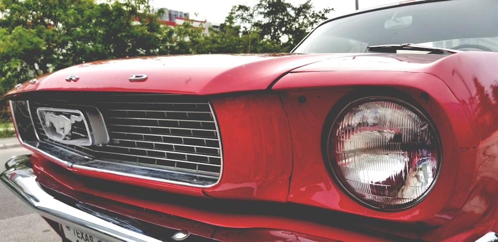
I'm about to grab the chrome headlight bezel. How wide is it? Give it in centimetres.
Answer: around 19.1 centimeters
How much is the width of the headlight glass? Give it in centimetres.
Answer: around 17.4 centimeters
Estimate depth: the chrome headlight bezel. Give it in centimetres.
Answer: around 82.2 centimeters
